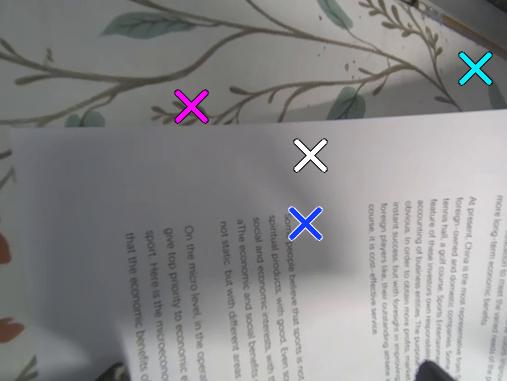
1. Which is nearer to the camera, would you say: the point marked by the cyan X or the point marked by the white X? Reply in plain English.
Looking at the point marked by the cyan X and the point marked by the white X, what sits nearer the lens is the point marked by the white X.
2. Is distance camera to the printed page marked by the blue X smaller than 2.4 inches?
No.
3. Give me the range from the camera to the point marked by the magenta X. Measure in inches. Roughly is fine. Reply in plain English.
From the look of it, the point marked by the magenta X is 4 inches from the camera.
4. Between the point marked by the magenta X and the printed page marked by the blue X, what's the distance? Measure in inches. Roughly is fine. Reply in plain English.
Between the point marked by the magenta X and the printed page marked by the blue X, the distance is 2 inches.
